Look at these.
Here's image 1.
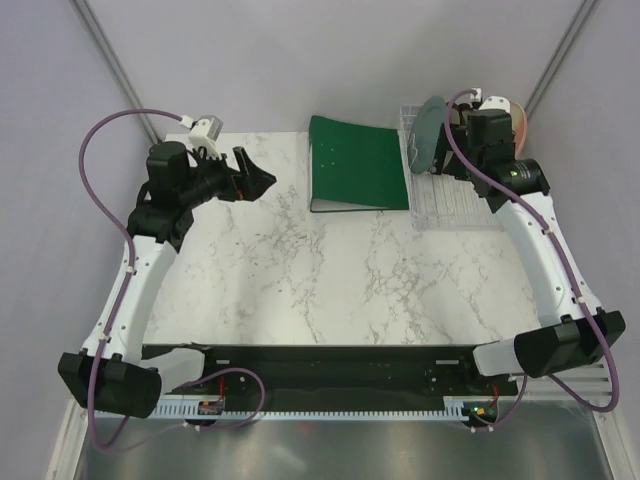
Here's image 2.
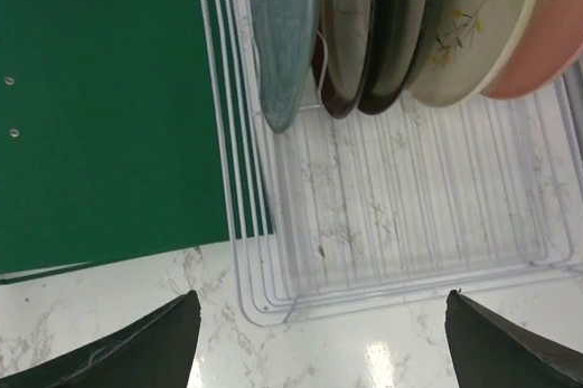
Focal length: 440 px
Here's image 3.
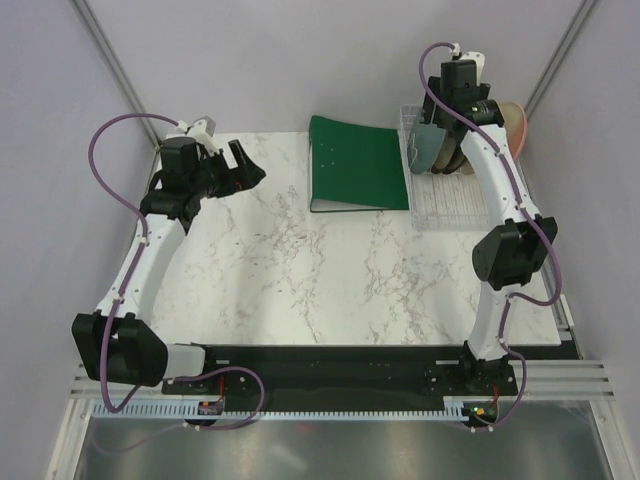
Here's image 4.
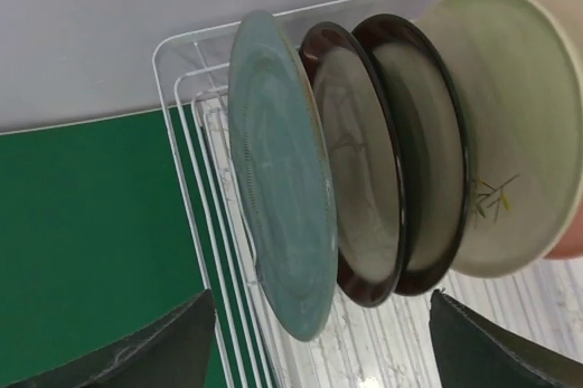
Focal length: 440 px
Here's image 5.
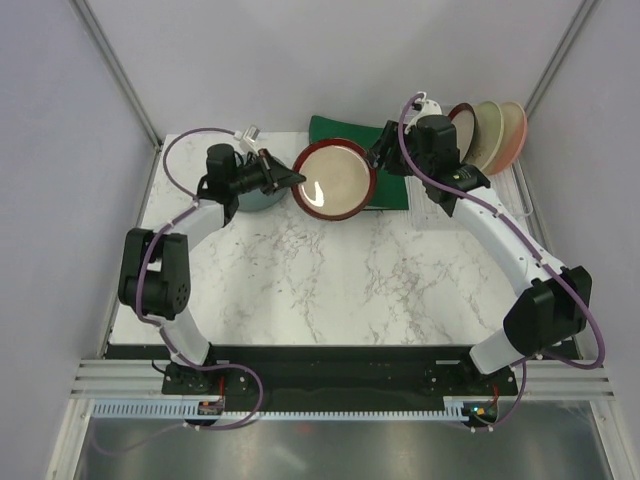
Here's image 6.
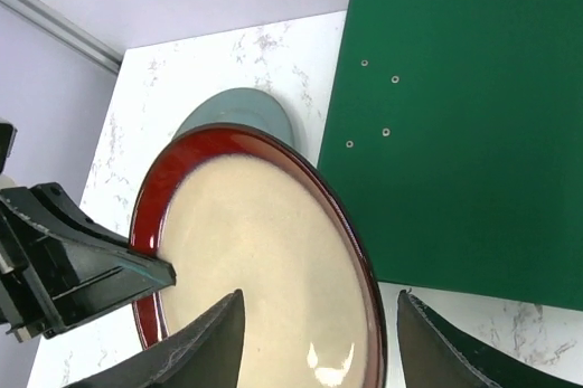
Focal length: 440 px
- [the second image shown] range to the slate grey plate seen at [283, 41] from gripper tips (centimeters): 27.0
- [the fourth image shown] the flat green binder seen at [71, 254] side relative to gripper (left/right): left
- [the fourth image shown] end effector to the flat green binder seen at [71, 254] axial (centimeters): 15.8
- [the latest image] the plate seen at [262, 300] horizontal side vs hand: left
